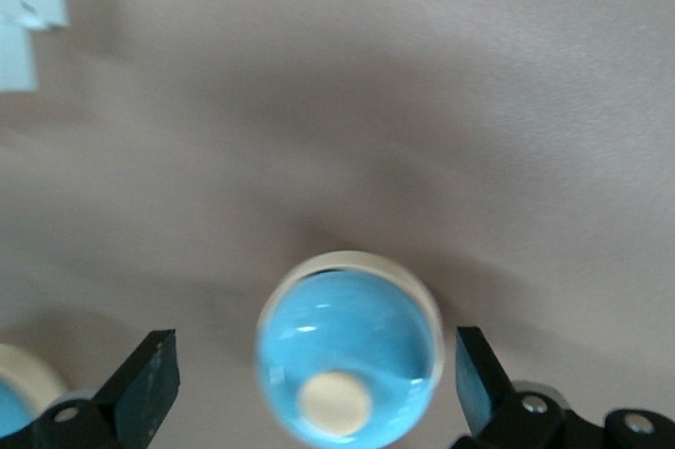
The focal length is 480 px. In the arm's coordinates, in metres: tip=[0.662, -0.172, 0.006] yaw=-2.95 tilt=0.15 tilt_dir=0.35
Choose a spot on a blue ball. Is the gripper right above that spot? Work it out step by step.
Blue ball: pixel (347, 362)
Spot straight below the gripper: (315, 336)
Error right in the picture ≈ 0.014 m
Error up in the picture ≈ 0.005 m (as if seen from straight overhead; perspective puts the point's pixel below the landing spot)
Picture right, in the arm's axes = (cos(yaw), sin(yaw)) = (cos(-2.95), sin(-2.95)) = (-0.982, -0.190)
Picture up, in the arm's axes = (-sin(yaw), cos(yaw)) = (0.190, -0.982)
Move = error right × picture right + error up × picture up = 0.014 × (-0.982, -0.190) + 0.005 × (0.190, -0.982) = (-0.013, -0.008) m
New position = tip + move = (0.662, -0.172) + (-0.013, -0.008) = (0.649, -0.180) m
Distance to move = √((-0.013)² + (-0.008)²) = 0.015 m
Lined up (within 0.02 m)? 0.015 < 0.02, so yes
